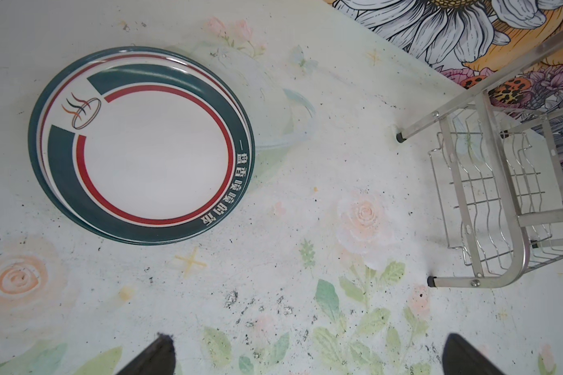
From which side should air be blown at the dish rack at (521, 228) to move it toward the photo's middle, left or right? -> right
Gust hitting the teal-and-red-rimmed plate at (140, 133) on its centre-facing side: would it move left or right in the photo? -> left
